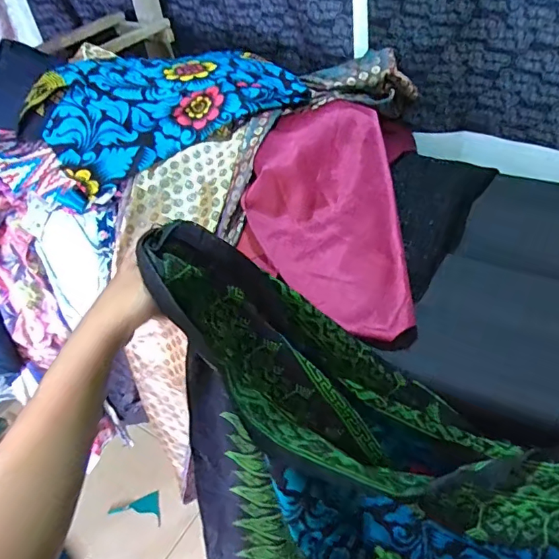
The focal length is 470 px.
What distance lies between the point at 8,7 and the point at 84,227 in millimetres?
1036

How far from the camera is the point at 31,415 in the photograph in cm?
32.7

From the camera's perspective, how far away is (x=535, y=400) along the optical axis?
0.733m

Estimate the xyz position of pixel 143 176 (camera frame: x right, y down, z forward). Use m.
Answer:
(-0.215, -0.163, 0.753)

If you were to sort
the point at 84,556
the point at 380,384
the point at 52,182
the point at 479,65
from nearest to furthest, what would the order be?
1. the point at 380,384
2. the point at 52,182
3. the point at 479,65
4. the point at 84,556

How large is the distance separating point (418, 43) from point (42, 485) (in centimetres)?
97.0

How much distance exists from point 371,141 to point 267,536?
625mm

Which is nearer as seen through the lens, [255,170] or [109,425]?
[255,170]

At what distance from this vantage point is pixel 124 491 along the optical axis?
138.8 centimetres

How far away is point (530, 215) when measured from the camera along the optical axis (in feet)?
2.562

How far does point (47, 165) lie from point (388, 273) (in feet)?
1.719

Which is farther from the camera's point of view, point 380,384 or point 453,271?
point 453,271

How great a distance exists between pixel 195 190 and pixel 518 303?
549 mm

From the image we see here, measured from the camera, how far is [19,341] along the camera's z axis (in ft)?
2.513

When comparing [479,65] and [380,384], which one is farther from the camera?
[479,65]

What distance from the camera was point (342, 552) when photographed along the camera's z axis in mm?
564

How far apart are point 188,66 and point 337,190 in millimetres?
354

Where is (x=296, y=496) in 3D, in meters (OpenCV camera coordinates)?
(0.018, 0.242, 0.530)

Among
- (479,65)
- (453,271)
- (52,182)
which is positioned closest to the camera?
(52,182)

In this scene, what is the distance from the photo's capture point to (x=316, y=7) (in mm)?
982

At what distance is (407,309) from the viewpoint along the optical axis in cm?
60.4

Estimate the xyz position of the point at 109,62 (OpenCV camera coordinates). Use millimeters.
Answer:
(-302, -384, 841)

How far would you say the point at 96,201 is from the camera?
0.724m
